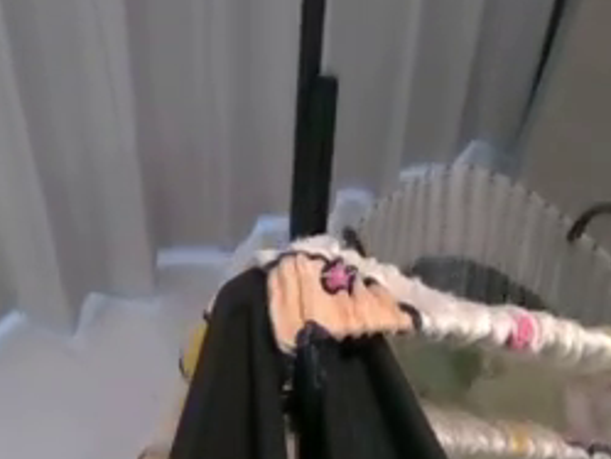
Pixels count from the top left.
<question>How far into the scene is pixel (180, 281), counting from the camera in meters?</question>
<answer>1.63 m</answer>
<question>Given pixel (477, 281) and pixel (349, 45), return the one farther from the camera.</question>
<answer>Pixel (349, 45)</answer>
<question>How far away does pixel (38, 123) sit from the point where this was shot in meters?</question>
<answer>1.26 m</answer>
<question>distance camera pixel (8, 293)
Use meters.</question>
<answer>1.45 m</answer>
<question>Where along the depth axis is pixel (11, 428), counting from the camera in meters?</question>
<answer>1.31 m</answer>
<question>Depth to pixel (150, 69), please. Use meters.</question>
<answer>1.35 m</answer>
